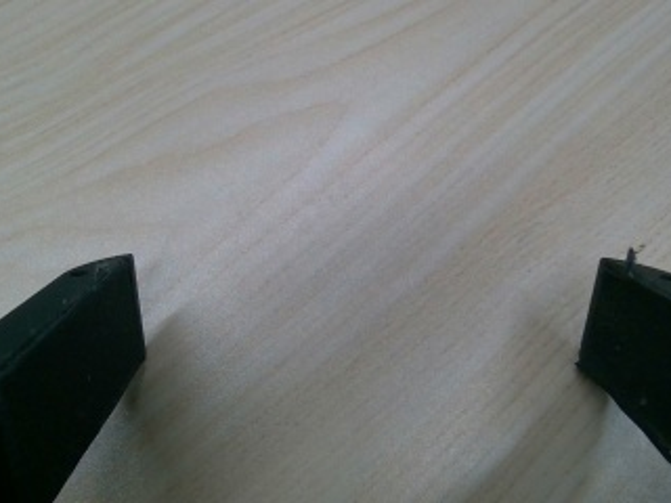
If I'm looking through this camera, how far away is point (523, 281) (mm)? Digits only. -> 109
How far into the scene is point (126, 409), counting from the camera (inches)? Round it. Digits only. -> 4
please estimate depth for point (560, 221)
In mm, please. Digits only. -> 116
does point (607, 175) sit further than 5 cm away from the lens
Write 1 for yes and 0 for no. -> 1
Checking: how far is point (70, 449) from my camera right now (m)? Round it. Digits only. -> 0.07
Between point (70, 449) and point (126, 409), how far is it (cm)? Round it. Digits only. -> 3
